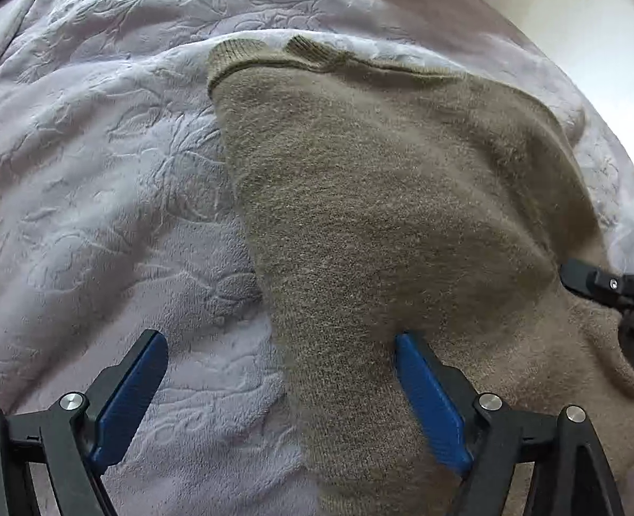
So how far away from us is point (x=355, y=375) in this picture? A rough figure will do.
about 11 centimeters
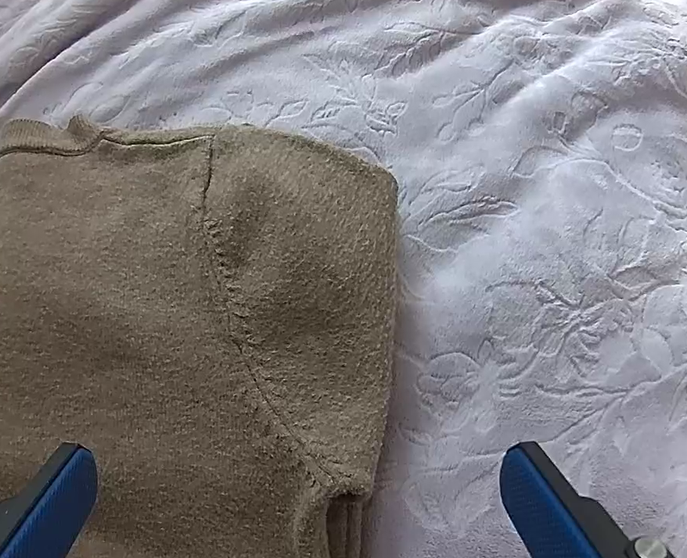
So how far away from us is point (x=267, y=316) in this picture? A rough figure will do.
about 21 centimeters
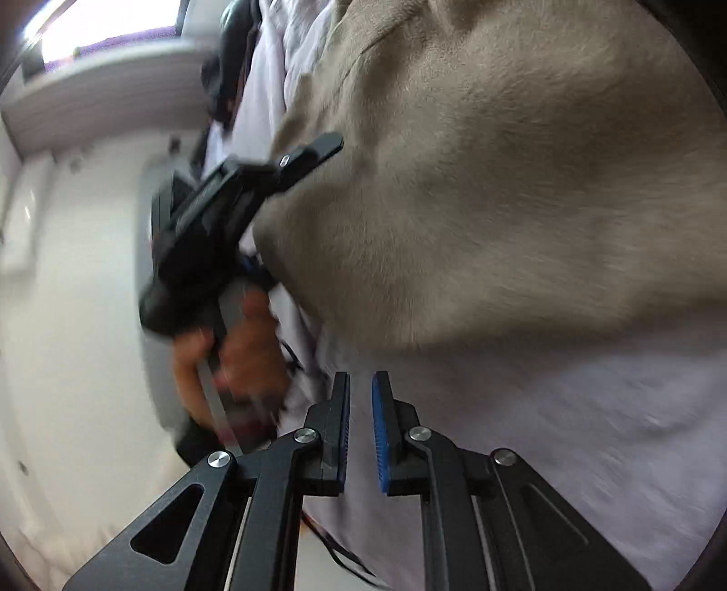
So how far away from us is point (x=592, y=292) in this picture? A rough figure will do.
about 7 centimeters
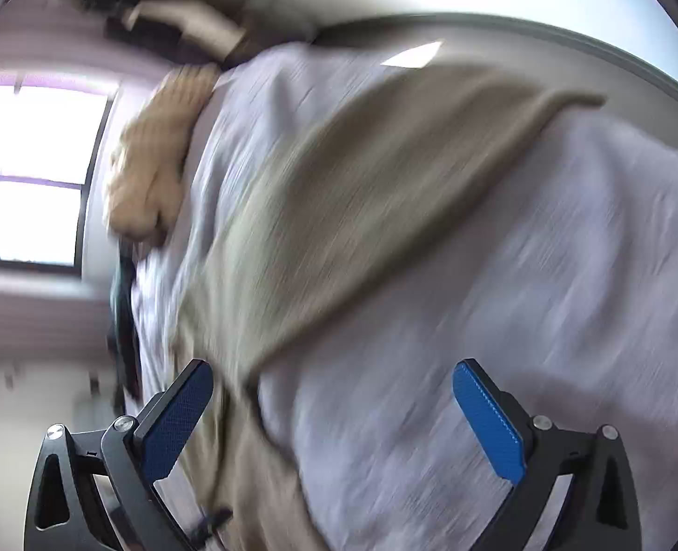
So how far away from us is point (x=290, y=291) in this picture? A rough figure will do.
about 16 centimeters
